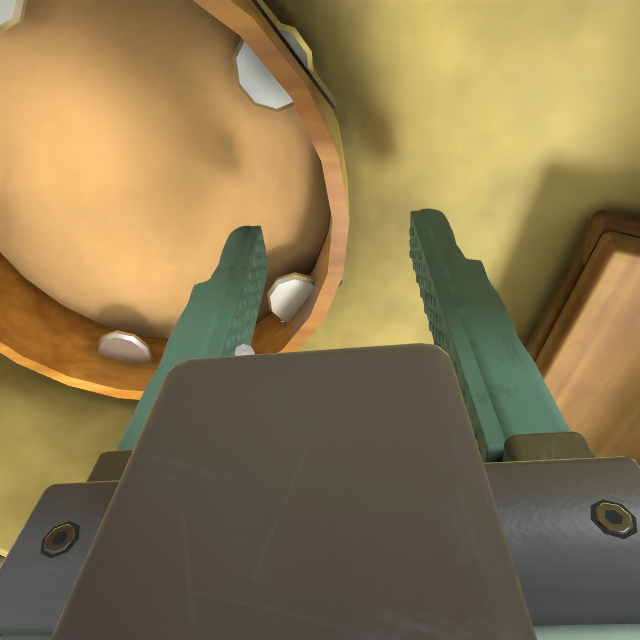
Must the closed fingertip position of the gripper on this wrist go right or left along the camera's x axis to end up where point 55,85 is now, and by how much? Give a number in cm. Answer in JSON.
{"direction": "left", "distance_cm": 10.9}

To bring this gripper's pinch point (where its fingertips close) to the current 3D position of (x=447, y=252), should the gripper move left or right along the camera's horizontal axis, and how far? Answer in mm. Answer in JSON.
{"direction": "right", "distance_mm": 29}

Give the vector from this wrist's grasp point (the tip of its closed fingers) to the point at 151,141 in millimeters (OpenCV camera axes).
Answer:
(-75, -46, 30)

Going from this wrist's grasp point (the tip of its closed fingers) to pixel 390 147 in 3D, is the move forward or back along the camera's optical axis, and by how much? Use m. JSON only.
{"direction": "forward", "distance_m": 0.027}

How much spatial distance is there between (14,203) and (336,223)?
15.1 cm

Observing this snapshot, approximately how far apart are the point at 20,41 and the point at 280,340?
0.152 metres

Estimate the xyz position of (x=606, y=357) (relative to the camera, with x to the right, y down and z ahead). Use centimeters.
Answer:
(10.1, 1.3, 16.7)

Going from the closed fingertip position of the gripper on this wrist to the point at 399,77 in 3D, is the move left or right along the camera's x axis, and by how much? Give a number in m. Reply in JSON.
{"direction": "right", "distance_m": 0.024}

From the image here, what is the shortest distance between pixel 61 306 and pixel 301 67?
0.174 meters

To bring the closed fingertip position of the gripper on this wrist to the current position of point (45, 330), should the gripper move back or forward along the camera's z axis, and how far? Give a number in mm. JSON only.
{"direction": "forward", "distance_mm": 66}

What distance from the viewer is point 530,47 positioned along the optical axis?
0.161m

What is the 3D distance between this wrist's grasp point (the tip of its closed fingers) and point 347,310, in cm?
8.0

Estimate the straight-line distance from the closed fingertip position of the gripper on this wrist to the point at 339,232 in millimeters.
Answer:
10

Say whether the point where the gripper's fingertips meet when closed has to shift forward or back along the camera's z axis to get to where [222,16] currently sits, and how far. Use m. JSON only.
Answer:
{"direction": "back", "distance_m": 0.030}

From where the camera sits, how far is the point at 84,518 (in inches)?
2.47

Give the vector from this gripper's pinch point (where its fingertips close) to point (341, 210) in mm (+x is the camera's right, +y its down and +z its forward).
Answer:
(2, -11, 4)

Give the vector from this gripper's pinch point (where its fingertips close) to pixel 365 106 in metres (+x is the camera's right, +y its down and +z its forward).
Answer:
(0.012, -0.056, 0.022)

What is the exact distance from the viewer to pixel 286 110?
0.188 meters

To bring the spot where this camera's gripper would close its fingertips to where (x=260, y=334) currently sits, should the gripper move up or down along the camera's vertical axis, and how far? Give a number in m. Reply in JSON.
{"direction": "down", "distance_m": 0.035}

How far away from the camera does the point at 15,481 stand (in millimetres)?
227
